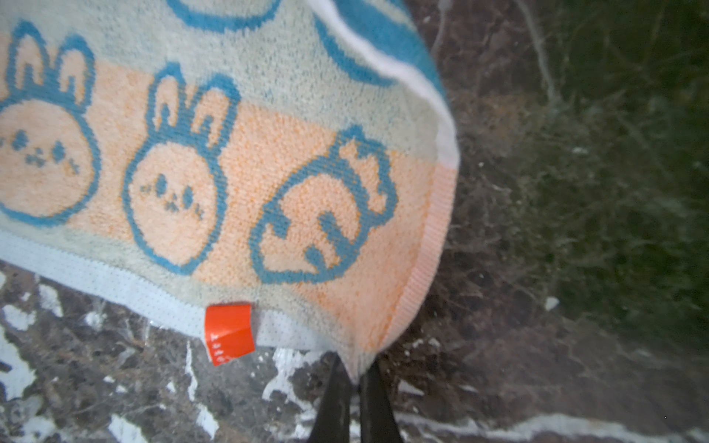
The camera sees the orange tag at a depth of 91 mm.
The real-world width of the orange tag is close to 16 mm.
